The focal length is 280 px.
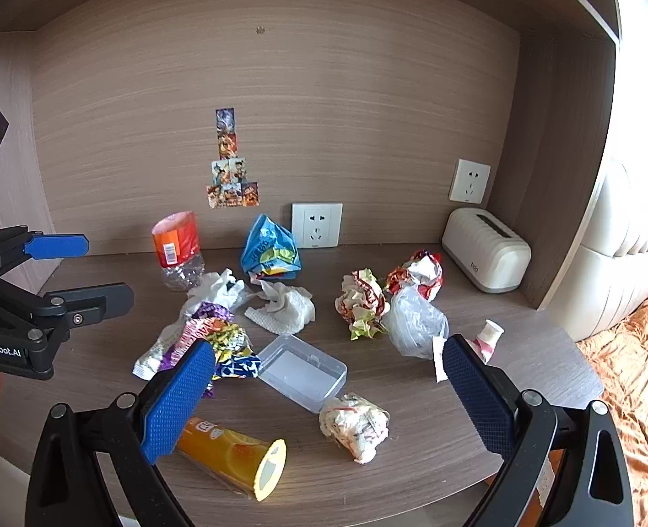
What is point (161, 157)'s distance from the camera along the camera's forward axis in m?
0.369

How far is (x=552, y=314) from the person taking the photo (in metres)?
0.388

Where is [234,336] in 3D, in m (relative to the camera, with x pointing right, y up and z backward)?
(-0.088, -0.072, -0.261)

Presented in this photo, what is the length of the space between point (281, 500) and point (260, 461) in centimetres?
6.0

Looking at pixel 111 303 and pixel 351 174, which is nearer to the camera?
pixel 111 303

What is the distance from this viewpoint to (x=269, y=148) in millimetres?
400

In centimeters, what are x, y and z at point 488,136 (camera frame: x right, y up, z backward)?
(31.8, 24.6, -43.5)

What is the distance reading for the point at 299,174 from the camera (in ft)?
1.422

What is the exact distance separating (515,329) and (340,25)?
53.5 cm

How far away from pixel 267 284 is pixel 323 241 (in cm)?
15.4

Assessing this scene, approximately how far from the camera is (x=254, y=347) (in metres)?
0.315

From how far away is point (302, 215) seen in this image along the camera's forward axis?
0.465 meters

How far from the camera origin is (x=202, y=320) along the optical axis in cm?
25.2

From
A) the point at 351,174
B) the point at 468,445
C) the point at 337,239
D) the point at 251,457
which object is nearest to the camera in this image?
the point at 251,457

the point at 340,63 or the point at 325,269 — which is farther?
the point at 325,269

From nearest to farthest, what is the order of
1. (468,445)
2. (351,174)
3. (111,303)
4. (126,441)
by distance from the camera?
1. (126,441)
2. (111,303)
3. (468,445)
4. (351,174)

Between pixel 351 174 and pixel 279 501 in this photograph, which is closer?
pixel 279 501

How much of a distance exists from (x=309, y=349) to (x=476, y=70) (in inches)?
20.68

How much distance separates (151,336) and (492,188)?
66.1 cm

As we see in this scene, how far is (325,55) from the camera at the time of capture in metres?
0.327

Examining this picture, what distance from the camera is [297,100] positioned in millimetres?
363

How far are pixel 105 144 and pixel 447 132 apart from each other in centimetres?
59.0

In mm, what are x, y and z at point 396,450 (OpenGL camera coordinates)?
(68, -179, -220)
